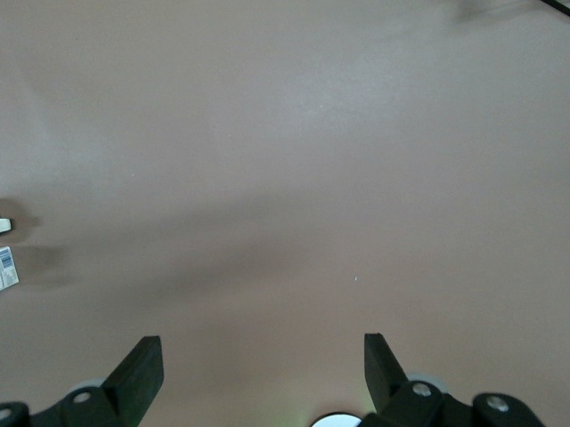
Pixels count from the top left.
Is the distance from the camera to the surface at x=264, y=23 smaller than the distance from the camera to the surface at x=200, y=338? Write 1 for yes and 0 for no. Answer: 1
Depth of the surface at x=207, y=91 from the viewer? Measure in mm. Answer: Approximately 572 mm.
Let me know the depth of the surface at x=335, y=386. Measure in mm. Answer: Approximately 688 mm.
